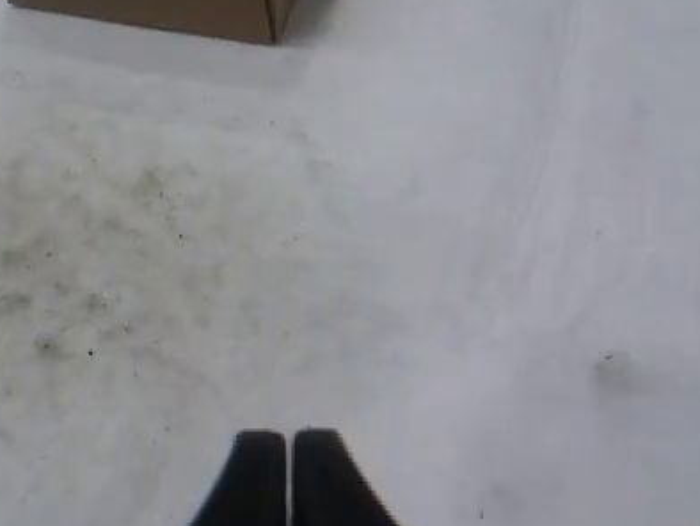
is point (x=553, y=358) further away than 100 mm from cam
Write 1 for yes and 0 for no.
Answer:
1
Along the viewing direction, how far away is point (x=699, y=416)? [mm]
Answer:
Approximately 316 mm
Compared with point (x=151, y=23), is point (x=546, y=331) closer to the camera? Write 1 for yes and 0 for no.
Answer:
1
How far is point (x=553, y=358) away from point (x=151, y=23)? [mm]
Answer:
Approximately 255 mm
is point (x=121, y=183) behind point (x=507, y=395) depth-wise
Write 1 for yes and 0 for no.
Answer:
1
